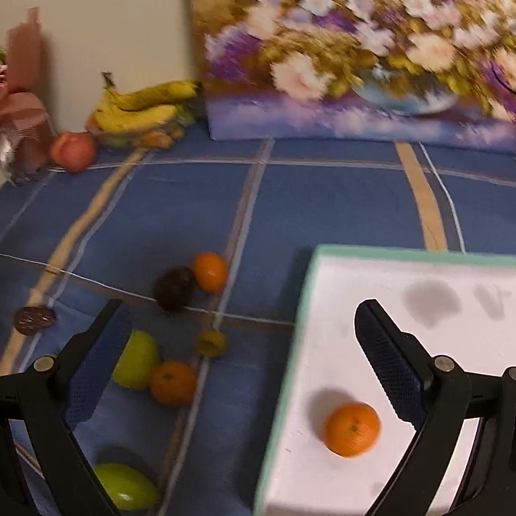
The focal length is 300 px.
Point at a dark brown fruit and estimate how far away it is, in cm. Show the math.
Position in the image: (174, 289)
Edges: (164, 273), (187, 304)
Size in pixels = sqrt((187 - 164)^2 + (304 - 273)^2) = 39 px
Actual size: about 3.4 cm
Depth = focal length * actual size / size in pixels = 300 * 3.4 / 39 = 26.2 cm
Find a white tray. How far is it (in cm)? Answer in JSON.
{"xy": [441, 308], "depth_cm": 20.6}
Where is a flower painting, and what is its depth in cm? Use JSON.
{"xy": [340, 17], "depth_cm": 31.7}
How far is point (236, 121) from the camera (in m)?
0.443
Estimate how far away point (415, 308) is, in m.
0.213
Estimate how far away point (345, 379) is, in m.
0.187
